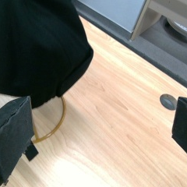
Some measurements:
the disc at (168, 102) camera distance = 437 millimetres
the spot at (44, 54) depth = 168 millimetres
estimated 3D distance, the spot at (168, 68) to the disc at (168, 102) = 1138 millimetres
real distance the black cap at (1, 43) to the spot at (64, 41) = 65 millimetres
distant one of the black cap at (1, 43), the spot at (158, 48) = the spot at (158, 48)
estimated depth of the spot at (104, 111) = 383 millimetres
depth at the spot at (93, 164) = 312 millimetres
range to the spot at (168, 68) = 1459 millimetres
